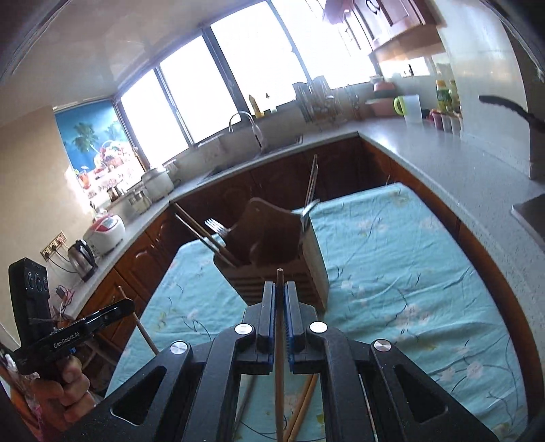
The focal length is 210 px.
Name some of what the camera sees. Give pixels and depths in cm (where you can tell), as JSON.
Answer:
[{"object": "grey counter", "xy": [443, 153], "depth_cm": 46.4}, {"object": "sink", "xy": [259, 150]}]

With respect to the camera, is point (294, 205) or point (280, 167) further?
point (294, 205)

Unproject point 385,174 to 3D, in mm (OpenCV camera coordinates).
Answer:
(472, -257, 802)

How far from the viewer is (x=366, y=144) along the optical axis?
0.961 meters

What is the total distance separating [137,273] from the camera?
3.461 feet

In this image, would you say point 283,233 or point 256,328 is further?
point 283,233

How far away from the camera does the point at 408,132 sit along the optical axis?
73.5 centimetres

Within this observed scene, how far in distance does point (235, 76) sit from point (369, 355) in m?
2.091

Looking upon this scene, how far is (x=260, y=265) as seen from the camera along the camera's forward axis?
0.937 feet

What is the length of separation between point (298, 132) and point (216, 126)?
2.745ft

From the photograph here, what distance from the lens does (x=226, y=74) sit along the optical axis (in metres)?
1.473

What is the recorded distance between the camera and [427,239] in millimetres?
328

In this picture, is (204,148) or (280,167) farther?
(204,148)

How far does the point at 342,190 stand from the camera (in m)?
1.251

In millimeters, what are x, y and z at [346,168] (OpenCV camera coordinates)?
(414, -389, 1165)

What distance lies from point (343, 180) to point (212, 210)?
922 millimetres

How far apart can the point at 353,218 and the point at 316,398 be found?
0.397m

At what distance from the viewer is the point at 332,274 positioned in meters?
0.369
